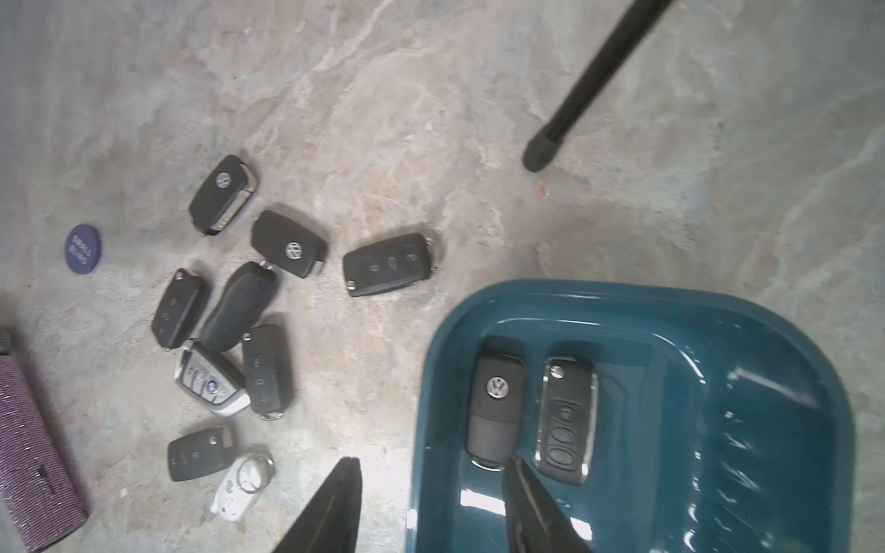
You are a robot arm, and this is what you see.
Q: How must the chrome-edged car key near (210, 381) translate in the camera frame (left/right, up/down, forward/back) to arrive where the black key near (290, 246) is? (Unit: meters)
A: 0.078 meters right, 0.103 meters up, 0.022 meters back
Q: Is the dark teal plastic tray near (723, 461) placed to the left of the hand?
A: no
Q: In the image, is the black key near (290, 246) up or down from the dark teal plastic tray near (723, 461)?
A: up
Q: Does moving the chrome-edged car key near (210, 381) to where the dark teal plastic tray near (723, 461) is mean moving it farther from the camera or closer to the camera?
A: closer
